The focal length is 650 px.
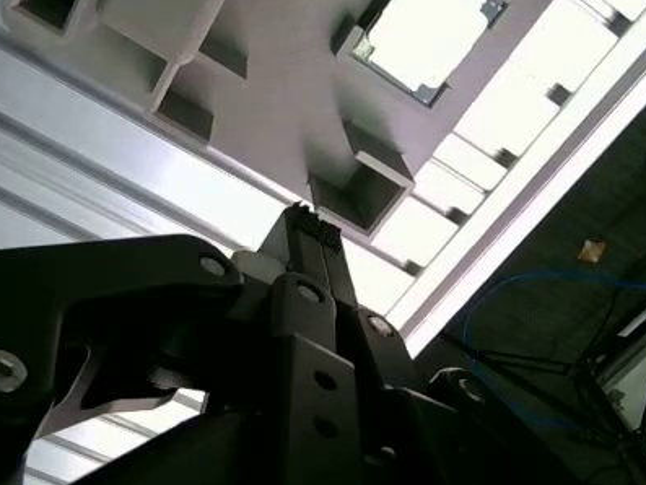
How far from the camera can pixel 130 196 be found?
346 millimetres

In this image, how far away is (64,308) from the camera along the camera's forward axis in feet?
0.290

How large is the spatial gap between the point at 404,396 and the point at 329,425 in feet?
0.070

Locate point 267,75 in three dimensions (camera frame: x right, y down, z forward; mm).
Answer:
(-28, -81, 319)

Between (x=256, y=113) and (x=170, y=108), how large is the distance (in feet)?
0.157

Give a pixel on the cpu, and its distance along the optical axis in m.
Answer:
(430,25), 0.303 m

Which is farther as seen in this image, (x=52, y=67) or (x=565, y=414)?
(x=565, y=414)

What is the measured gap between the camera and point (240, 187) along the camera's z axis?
34.9 centimetres

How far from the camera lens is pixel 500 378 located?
1.462 meters

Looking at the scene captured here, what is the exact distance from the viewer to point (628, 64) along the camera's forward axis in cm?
34.2

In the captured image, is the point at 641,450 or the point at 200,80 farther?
the point at 641,450

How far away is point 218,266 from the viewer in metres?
0.120

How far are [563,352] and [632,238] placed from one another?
0.291m

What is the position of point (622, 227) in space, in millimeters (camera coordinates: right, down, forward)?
(587, -27, 1348)

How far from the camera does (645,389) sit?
53.77 inches

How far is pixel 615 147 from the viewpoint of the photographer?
1.270m

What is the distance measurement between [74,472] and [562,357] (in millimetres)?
1270

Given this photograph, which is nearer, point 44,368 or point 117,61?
point 44,368
